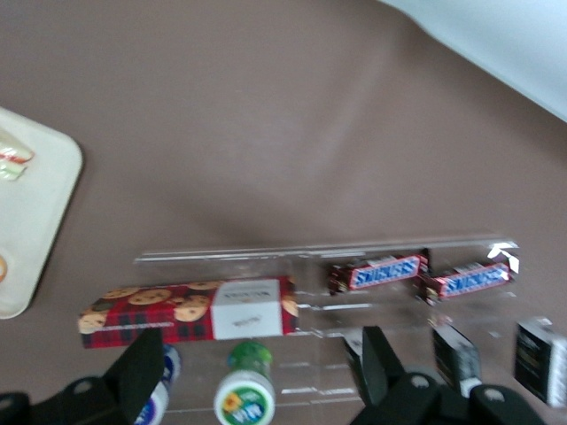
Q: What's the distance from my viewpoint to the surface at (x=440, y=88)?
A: I'd say 47.1 cm.
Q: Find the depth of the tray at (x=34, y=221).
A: 45.8 cm, roughly.
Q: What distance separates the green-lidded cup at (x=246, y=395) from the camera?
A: Roughly 31.8 cm from the viewpoint.
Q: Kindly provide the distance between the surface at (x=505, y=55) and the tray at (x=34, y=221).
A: Looks like 66.8 cm.
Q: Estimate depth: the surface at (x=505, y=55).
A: About 44.6 cm from the camera.
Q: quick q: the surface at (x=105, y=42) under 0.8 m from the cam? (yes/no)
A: yes
